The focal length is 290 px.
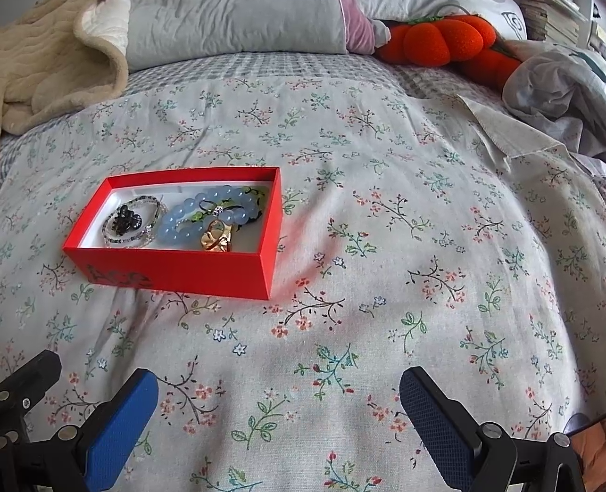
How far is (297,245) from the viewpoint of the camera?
25.4 centimetres

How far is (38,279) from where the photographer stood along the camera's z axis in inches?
8.72

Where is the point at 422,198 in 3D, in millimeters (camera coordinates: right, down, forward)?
(129, -54, 297)

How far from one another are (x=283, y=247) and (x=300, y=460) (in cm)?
17.0

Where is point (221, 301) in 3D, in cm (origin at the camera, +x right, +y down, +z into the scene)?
(-6.2, 4.2, 21.5)

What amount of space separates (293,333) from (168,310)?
0.10 m

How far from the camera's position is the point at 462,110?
0.41 metres

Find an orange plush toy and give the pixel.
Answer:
[444, 41]

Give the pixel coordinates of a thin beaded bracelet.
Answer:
[156,213]

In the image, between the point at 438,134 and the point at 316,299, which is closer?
the point at 316,299

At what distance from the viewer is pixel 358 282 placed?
9.05 inches

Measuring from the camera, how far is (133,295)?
0.22 meters

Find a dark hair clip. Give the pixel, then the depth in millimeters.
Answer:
(128, 222), 216 millimeters

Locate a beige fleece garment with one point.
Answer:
[33, 60]

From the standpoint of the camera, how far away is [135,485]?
11.6 cm

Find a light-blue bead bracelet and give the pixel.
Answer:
(184, 213)

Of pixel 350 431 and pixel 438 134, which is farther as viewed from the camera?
pixel 438 134

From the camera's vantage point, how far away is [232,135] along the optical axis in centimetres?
39.1

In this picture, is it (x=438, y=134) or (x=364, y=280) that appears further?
(x=438, y=134)

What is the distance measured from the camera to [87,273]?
211 mm

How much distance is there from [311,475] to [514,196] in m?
0.41

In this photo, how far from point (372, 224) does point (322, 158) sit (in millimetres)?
111
